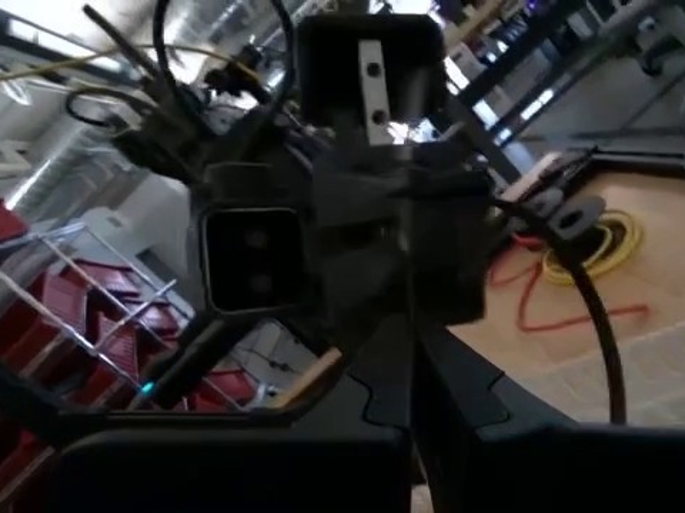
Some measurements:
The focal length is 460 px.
Determine the distance from pixel (183,421) to pixel (660,288). Use metres. 0.558m.
I need to know if pixel (129,358) is closer than 1m to the camera. Nope.
What's the difference between how far pixel (561,46) is and how far pixel (53,282) is from the camera (metres)? 0.842m.
i need the depth for pixel (404,103)
Use metres. 0.207m.
Say how far pixel (561,46) is from pixel (638,173). Use metres. 3.218m.
